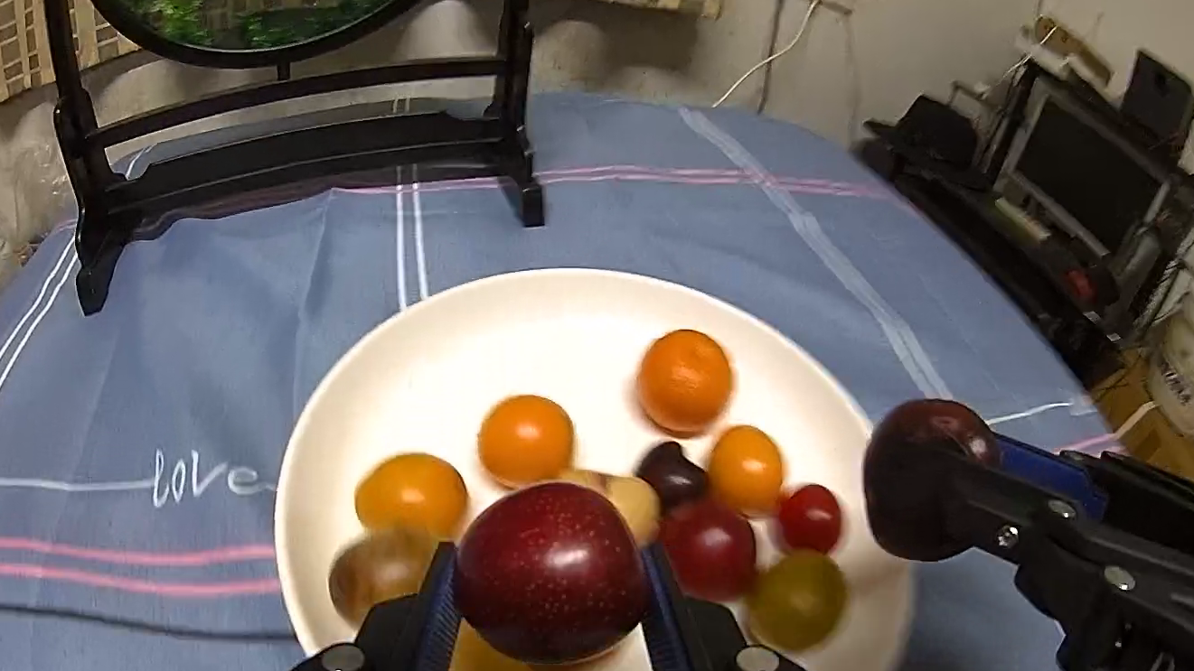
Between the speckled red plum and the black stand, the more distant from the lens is the black stand.
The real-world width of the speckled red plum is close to 0.036 m.
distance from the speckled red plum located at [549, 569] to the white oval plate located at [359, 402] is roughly 0.159 m
